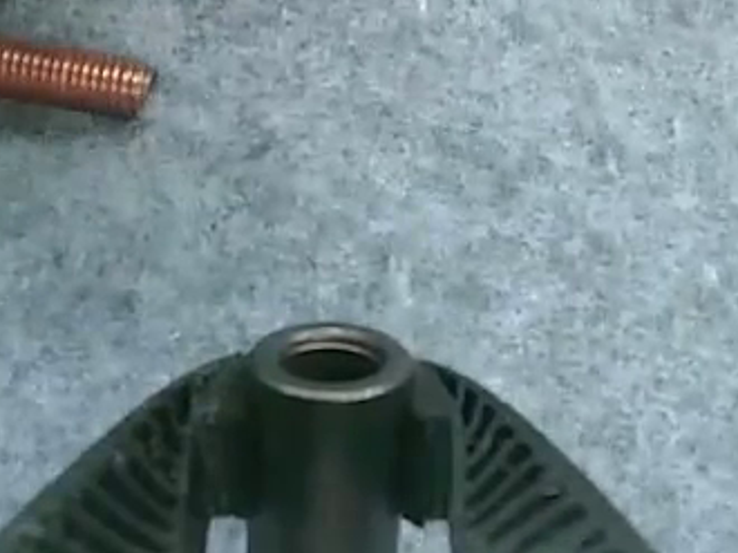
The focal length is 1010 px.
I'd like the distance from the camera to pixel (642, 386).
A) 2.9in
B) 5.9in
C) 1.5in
B
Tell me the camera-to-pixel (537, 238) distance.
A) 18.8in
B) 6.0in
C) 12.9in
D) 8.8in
B
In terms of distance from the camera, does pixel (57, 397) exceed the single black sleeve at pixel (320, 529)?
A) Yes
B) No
A
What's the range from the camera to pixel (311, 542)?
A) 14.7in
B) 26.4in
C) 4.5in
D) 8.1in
C
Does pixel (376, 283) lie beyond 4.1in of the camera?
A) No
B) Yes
B
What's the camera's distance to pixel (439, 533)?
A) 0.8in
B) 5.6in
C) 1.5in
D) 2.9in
B
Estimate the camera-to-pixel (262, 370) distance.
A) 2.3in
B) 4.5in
B
